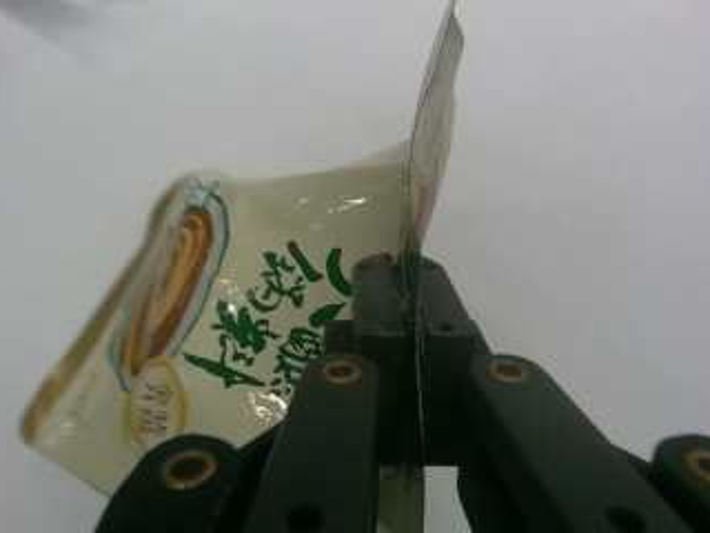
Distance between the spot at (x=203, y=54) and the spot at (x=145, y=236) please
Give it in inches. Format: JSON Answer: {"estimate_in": 4.4}
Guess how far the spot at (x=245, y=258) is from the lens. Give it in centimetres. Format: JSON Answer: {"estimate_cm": 19.0}
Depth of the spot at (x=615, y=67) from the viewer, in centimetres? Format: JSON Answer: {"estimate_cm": 24.0}
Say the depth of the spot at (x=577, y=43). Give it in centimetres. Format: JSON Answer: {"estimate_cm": 24.9}
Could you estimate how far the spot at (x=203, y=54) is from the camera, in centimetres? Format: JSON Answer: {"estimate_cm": 25.4}
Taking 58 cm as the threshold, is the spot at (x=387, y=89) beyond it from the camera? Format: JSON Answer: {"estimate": false}
